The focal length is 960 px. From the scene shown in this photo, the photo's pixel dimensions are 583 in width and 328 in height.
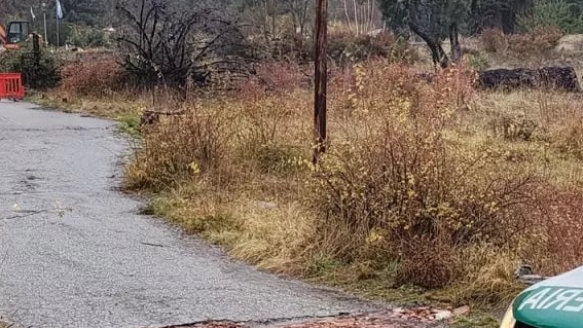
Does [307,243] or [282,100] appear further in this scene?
[282,100]

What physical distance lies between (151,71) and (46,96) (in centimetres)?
483

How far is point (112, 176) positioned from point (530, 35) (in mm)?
35933

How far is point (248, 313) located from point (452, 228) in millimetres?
2174

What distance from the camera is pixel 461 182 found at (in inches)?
341

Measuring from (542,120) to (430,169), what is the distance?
34.7ft

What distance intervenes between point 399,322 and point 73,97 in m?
23.4

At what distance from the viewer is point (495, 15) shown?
57.0 m

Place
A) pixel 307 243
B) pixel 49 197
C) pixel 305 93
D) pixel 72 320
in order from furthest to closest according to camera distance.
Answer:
pixel 305 93, pixel 49 197, pixel 307 243, pixel 72 320

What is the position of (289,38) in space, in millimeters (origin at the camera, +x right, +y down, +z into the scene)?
(-45, -4245, 32796)

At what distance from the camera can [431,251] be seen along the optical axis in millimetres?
8138

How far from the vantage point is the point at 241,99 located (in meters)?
16.5

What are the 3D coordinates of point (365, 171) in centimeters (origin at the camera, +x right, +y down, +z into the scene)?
(70, 7, 908)

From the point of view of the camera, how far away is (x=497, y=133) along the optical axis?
17503 mm

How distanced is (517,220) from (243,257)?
2.64m

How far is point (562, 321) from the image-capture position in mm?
2938

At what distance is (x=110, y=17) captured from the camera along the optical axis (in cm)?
6925

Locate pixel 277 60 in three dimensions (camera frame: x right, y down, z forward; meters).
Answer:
(-0.38, -2.86, 26.71)

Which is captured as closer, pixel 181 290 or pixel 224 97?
pixel 181 290

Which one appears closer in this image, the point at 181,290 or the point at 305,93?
the point at 181,290

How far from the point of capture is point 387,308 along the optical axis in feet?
24.6

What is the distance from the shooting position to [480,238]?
27.8ft

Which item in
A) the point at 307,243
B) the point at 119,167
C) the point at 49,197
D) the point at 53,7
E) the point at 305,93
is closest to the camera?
the point at 307,243
